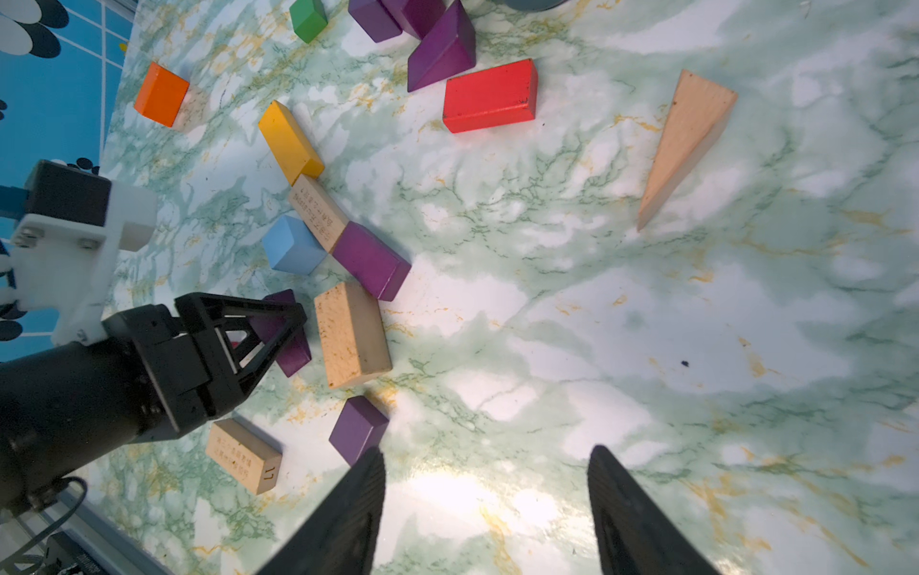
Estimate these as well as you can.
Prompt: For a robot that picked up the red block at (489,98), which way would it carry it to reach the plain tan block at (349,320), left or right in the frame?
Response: Left

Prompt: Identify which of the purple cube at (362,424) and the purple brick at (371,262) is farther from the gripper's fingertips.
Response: The purple brick

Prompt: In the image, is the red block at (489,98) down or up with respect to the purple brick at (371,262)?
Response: Up

